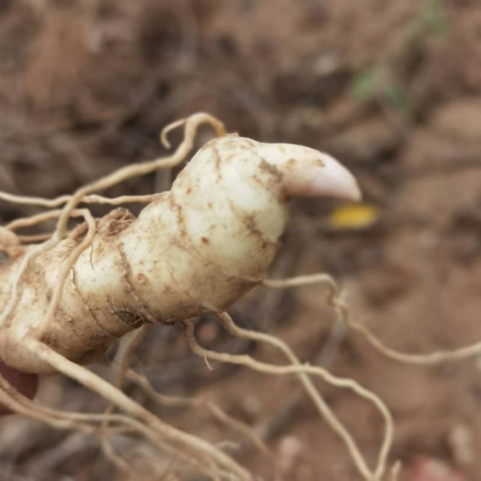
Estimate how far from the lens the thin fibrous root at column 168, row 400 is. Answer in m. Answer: 0.235m
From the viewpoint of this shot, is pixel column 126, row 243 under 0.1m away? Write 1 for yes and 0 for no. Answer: 0
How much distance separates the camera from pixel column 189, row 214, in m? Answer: 0.189m
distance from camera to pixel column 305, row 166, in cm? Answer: 18.4cm
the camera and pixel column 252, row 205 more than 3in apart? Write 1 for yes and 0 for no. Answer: 1
